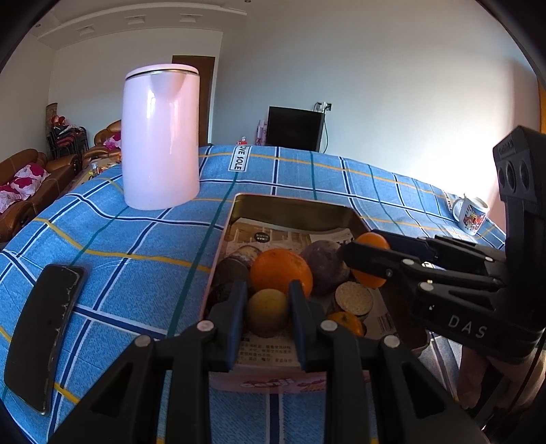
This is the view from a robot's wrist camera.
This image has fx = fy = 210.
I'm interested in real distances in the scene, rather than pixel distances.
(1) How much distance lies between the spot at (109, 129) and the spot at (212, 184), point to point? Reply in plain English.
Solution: About 362.0 cm, straight-line.
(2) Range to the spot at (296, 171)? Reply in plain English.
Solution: Around 41.7 cm.
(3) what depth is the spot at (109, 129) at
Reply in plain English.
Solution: Maybe 239.7 cm.
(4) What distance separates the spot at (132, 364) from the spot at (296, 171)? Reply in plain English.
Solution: The distance is about 42.0 cm.
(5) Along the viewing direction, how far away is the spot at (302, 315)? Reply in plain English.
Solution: Roughly 8.6 cm.
